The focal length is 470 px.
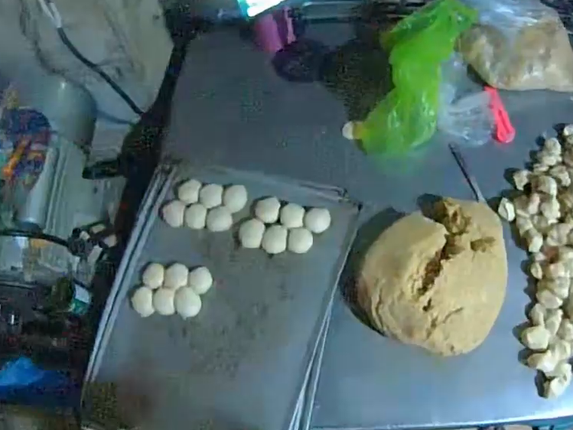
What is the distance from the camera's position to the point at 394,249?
0.665m

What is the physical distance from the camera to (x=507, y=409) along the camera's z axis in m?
0.589

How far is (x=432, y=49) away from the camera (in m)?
0.732

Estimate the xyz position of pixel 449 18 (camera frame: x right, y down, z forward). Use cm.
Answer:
(28.7, -38.1, 79.9)

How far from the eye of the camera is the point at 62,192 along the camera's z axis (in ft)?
2.468

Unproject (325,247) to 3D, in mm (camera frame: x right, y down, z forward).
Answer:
(58, 48, 696)

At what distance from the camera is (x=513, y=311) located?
25.52 inches

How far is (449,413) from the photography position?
60.3 centimetres

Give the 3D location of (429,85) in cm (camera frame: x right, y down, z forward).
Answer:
(22.5, -21.7, 72.9)

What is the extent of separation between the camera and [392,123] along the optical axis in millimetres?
749

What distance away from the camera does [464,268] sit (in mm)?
622

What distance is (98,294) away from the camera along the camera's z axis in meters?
0.821
